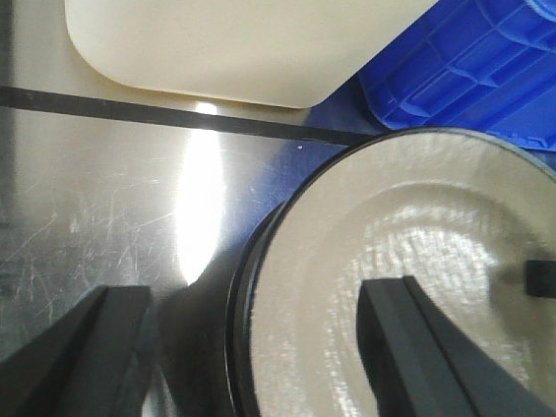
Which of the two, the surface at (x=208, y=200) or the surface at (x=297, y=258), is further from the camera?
The surface at (x=208, y=200) is further.

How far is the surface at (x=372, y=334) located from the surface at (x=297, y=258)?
That's roughly 5.9 inches.

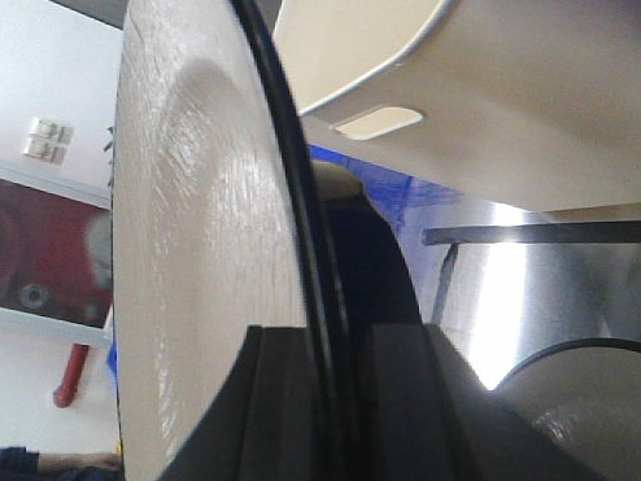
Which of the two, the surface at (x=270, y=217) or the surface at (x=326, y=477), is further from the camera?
The surface at (x=270, y=217) is further.

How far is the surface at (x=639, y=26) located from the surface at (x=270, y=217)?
That's roughly 7.6 inches.

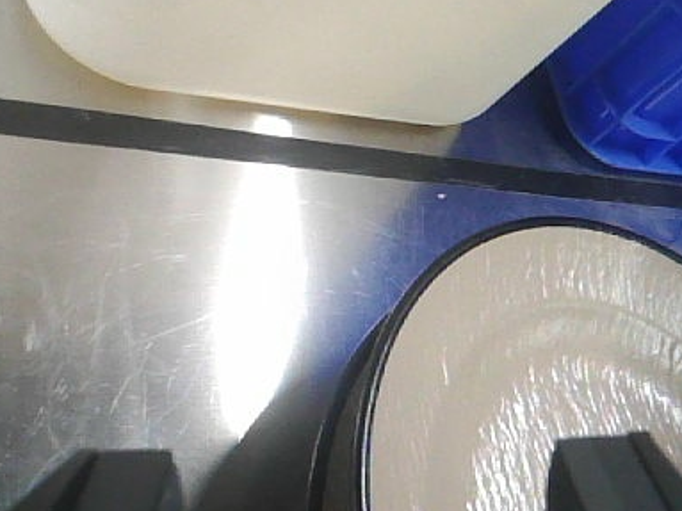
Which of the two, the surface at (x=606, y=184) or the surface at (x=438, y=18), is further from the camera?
The surface at (x=606, y=184) is further.

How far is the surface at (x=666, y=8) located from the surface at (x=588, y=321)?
That's roughly 6.4 inches.

